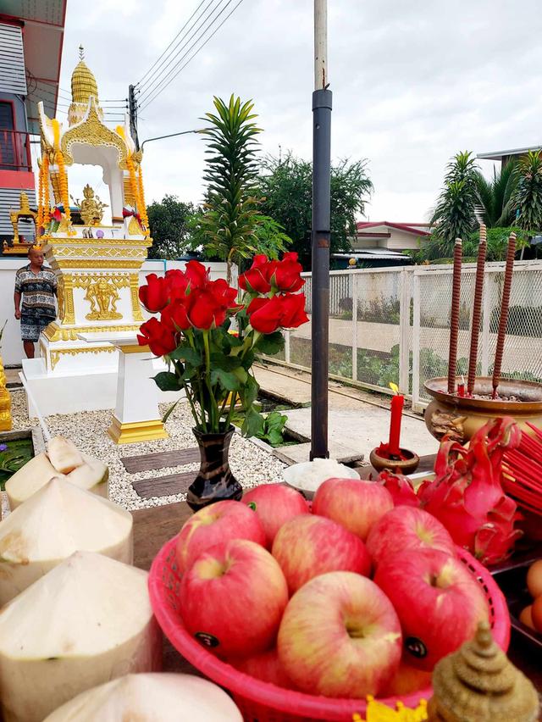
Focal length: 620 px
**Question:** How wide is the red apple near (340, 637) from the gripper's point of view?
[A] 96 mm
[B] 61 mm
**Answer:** A

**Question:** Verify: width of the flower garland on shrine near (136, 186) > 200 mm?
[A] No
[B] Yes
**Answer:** A

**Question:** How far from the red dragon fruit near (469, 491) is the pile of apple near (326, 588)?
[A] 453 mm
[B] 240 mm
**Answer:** B

